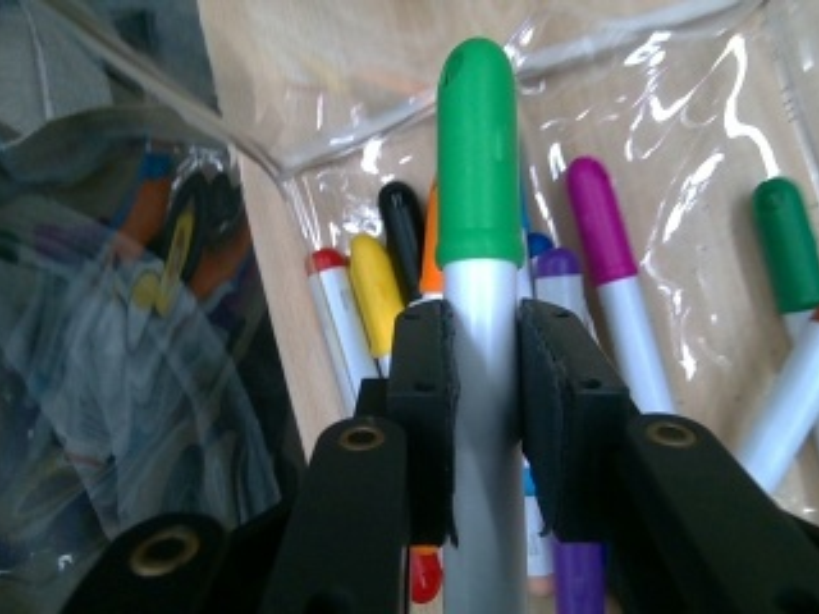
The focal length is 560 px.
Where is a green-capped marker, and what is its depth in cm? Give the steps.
Position in the image: (787, 239)
Opposite edges: (770, 179), (805, 307)
Apparent size = √((805 - 770)² + (307 - 179)²) = 133 px
True size ≈ 4.6 cm
Depth = focal length × true size / apparent size = 560 × 4.6 / 133 = 19.4 cm
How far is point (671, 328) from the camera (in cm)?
20.6
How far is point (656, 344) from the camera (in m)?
0.20
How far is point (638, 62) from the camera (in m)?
0.21
